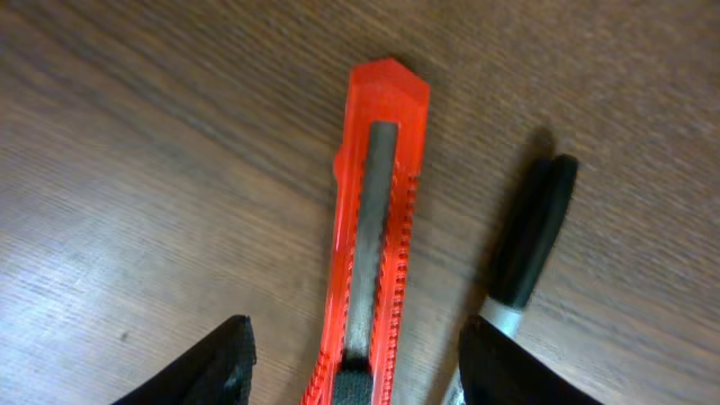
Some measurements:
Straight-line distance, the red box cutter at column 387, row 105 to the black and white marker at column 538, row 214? Approx. 2.3 inches
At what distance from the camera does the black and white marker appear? Approx. 4.5 inches
